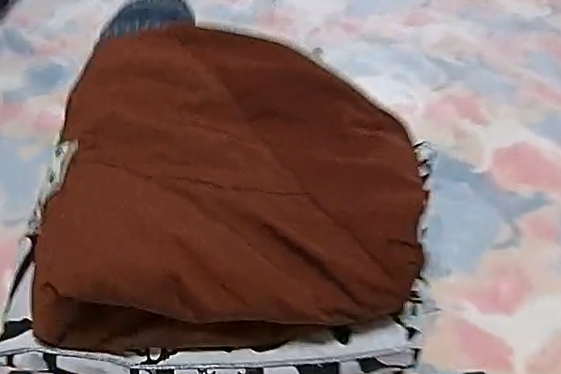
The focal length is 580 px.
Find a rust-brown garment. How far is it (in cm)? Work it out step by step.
Pixel: (240, 198)
Edges: (61, 184), (425, 201)
Span in pixels = √((425 − 61)² + (201 − 184)²) = 364 px
True span ≈ 24.1 cm
Distance from the camera = focal length × true span / span in pixels = 580 × 24.1 / 364 = 38.4 cm
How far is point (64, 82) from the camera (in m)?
0.78
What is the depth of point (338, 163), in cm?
39.0
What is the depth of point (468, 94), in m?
0.75
